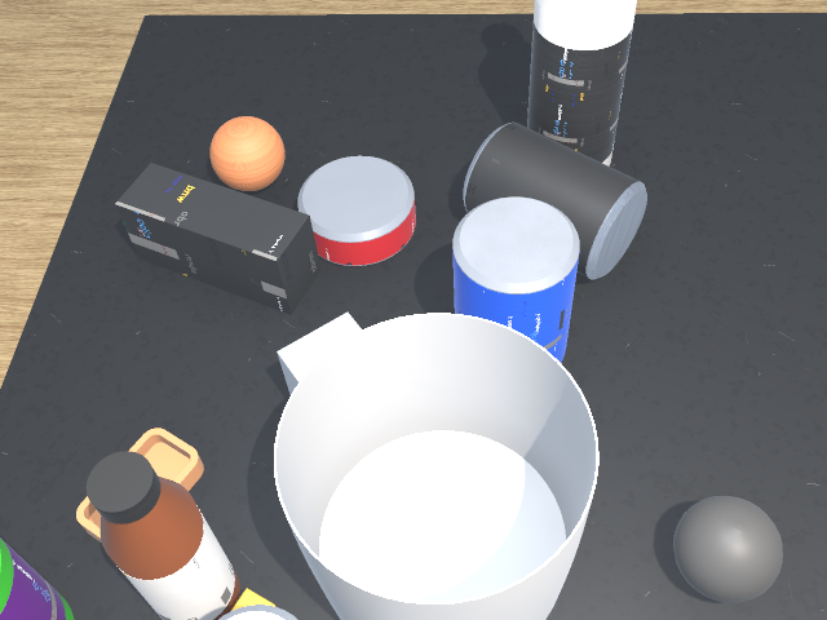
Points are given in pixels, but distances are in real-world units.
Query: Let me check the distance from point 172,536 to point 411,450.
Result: Around 17.9 centimetres.
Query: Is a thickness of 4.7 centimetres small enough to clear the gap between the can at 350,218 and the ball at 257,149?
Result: No.
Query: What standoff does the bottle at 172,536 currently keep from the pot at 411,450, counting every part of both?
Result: Around 4.3 centimetres.
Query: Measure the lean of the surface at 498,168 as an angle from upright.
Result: Around 54 deg.
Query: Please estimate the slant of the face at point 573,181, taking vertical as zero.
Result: Around 78 deg.
